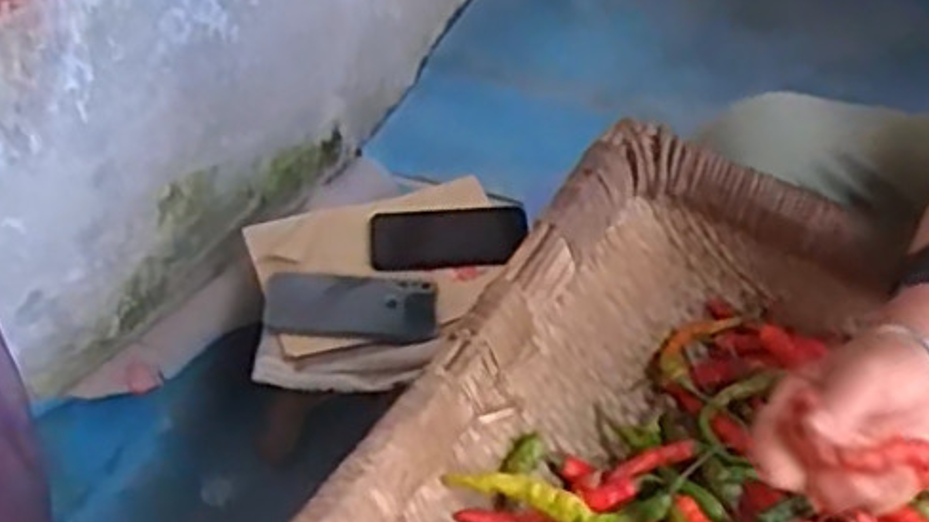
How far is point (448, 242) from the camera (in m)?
1.107
